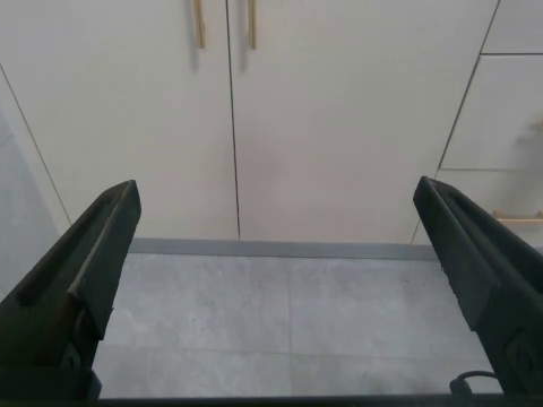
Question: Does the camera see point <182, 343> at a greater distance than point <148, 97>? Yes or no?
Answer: Yes.

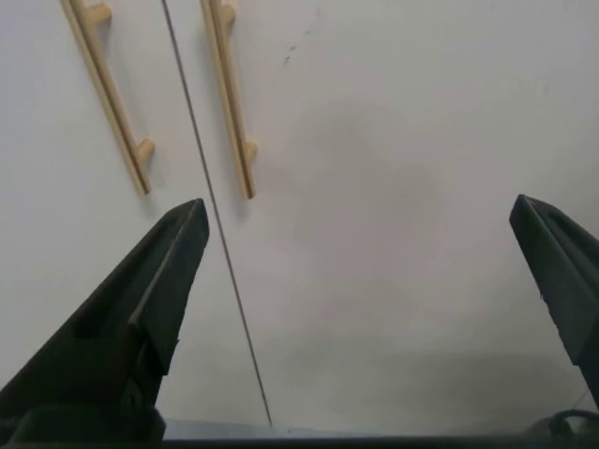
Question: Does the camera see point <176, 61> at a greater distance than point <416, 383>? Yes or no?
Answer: No.

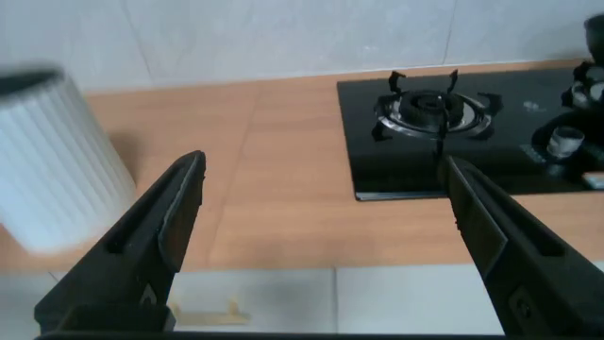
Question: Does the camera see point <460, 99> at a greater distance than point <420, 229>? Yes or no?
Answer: Yes.

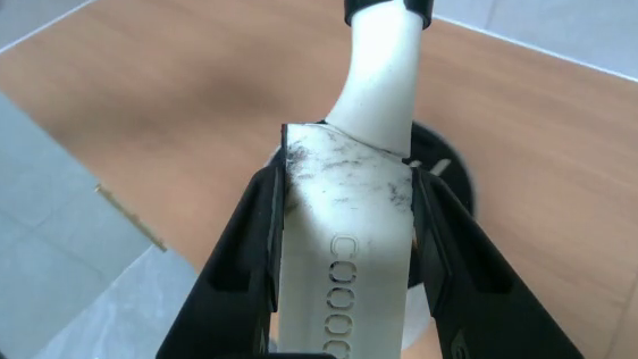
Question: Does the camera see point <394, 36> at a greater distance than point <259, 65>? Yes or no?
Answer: No.

